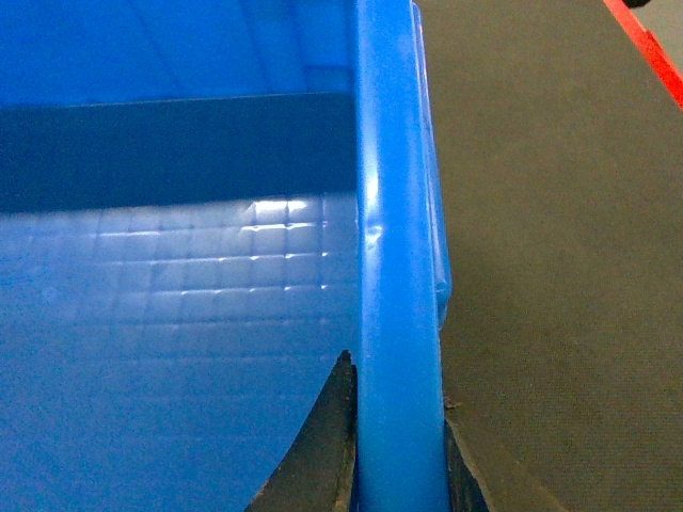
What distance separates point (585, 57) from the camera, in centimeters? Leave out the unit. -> 57.2
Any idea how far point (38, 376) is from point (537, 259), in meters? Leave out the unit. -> 0.379
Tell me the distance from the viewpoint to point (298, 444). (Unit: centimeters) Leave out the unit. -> 7.2
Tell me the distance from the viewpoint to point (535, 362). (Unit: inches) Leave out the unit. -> 12.7
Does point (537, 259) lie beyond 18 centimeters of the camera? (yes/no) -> Yes
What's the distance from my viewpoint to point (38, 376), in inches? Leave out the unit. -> 9.8
